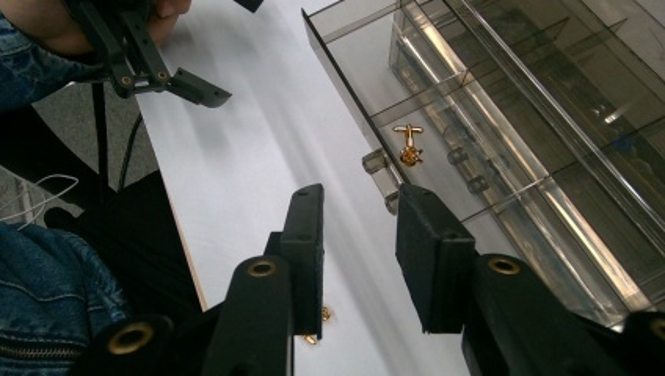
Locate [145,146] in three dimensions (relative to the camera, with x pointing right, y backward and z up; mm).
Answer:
(-595, -1081, 132)

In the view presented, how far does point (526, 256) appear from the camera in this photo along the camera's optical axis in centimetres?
23.0

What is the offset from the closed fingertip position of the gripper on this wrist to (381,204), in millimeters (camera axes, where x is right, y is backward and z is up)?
(29, -147, -6)

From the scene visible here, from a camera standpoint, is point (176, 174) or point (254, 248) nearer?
point (254, 248)

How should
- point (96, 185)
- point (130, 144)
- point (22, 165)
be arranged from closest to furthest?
1. point (22, 165)
2. point (96, 185)
3. point (130, 144)

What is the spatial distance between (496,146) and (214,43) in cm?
26.6

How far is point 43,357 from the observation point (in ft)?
0.752

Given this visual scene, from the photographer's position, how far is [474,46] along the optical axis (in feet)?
0.595

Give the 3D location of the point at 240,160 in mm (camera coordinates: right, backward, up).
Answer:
(-75, -280, 22)

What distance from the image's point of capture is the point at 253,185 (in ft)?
0.894

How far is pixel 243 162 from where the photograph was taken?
0.917 feet

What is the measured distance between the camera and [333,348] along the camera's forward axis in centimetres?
23.0

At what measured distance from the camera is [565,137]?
153 mm

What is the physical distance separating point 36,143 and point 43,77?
140 mm

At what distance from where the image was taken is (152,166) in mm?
1057

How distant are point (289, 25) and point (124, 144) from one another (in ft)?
3.188

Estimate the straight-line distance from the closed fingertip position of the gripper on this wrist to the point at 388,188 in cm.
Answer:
6.6

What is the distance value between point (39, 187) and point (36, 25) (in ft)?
0.849

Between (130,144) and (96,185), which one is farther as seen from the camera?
(130,144)

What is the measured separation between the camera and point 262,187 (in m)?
0.271

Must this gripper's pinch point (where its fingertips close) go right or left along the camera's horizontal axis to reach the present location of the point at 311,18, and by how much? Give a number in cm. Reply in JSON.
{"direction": "left", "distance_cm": 2.1}

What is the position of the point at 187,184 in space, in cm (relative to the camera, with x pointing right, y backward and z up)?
(-11.8, -27.8, 0.3)

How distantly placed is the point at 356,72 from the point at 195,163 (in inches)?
6.23

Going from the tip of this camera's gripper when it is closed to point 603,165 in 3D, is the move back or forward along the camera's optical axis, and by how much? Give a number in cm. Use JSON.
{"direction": "forward", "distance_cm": 3.3}

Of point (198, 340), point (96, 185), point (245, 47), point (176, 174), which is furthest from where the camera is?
point (96, 185)

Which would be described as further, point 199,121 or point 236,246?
point 199,121

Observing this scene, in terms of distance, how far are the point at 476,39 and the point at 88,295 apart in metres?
0.359
